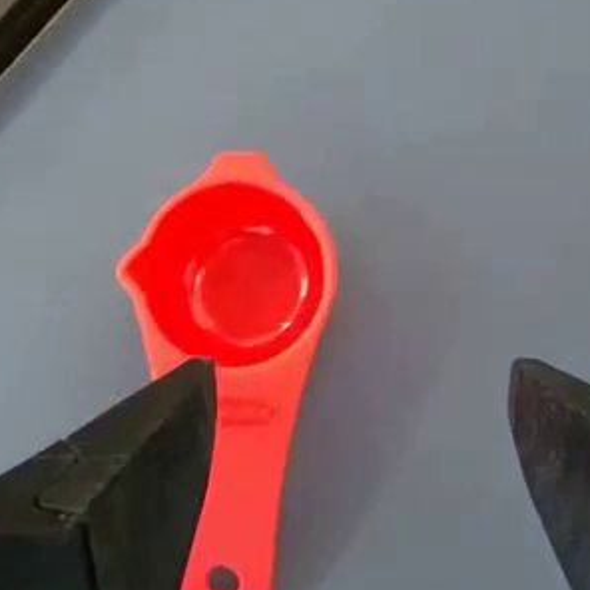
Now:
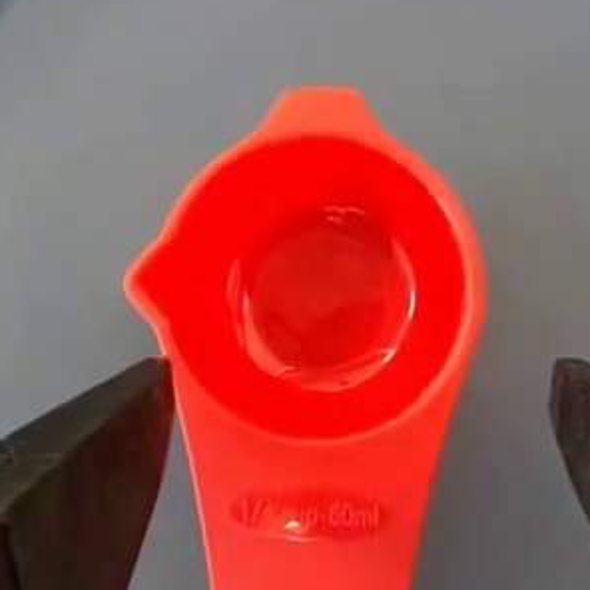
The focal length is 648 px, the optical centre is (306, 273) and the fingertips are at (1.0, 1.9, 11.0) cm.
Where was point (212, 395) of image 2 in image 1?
[170, 340]
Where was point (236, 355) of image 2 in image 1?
[188, 317]
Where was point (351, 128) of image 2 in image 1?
[259, 180]
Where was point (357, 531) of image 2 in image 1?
[254, 422]
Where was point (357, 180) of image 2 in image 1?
[263, 210]
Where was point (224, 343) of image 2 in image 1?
[181, 309]
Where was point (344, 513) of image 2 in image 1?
[247, 411]
